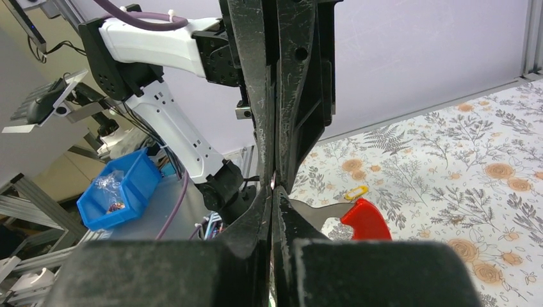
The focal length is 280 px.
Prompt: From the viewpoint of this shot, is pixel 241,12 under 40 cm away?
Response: Yes.

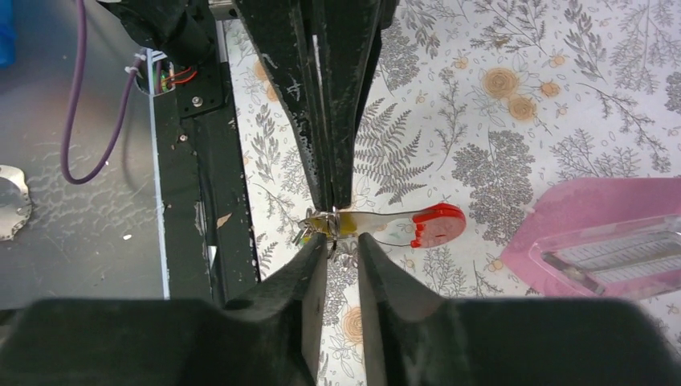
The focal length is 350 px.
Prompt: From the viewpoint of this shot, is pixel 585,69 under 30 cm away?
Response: No.

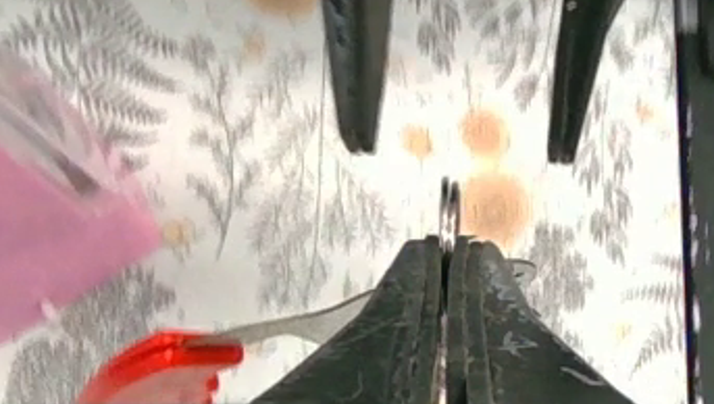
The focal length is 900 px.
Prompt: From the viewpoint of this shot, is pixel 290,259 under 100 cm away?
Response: Yes.

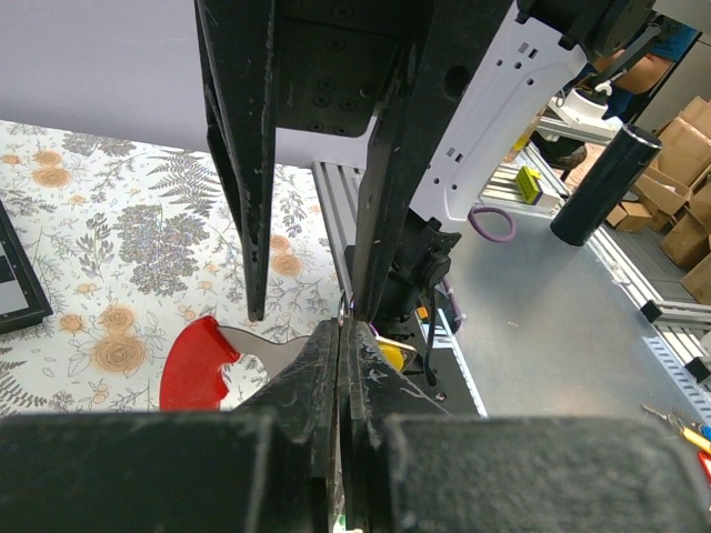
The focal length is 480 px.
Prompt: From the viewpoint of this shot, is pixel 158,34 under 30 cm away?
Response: No.

